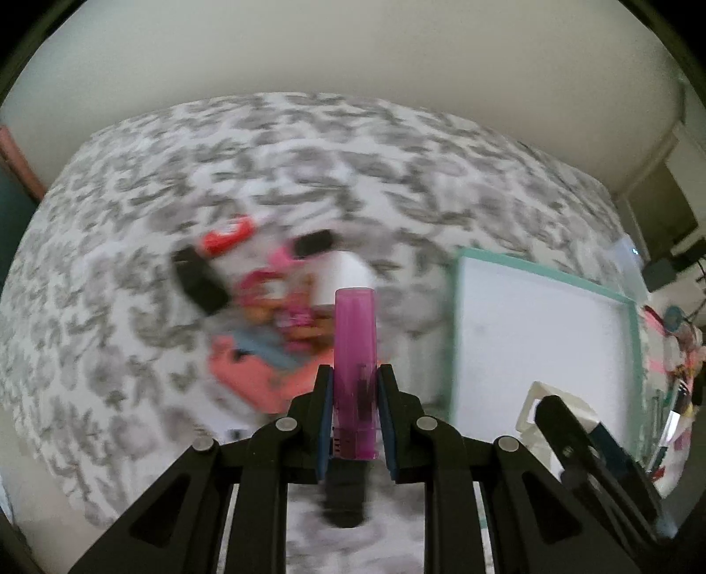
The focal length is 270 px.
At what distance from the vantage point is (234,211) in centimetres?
25.8

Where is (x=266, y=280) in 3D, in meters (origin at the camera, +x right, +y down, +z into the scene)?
(-0.065, -0.017, 0.197)

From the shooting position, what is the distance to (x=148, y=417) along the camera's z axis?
0.597 ft

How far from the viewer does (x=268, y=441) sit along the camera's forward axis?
69mm

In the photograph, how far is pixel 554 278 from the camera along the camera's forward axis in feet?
0.748

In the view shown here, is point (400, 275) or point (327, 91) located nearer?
point (400, 275)

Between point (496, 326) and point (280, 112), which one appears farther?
point (280, 112)

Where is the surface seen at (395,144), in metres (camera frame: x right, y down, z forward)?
(0.056, -0.205, 0.305)

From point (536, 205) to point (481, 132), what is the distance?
0.156m

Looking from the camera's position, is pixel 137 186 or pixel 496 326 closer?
pixel 496 326

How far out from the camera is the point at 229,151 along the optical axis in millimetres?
294

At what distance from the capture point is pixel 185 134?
0.315 meters

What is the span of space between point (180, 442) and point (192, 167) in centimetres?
32.9

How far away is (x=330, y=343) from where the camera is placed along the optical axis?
20.8 centimetres

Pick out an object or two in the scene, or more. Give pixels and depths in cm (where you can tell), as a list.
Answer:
- white cube [346,276]: 19.5 cm
- translucent purple lighter [355,353]: 11.5 cm
- black charger [198,278]: 17.8 cm
- clip [525,417]

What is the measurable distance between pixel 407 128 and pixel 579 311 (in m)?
0.330

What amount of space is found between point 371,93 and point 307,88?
0.114 meters

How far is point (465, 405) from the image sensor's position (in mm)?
201
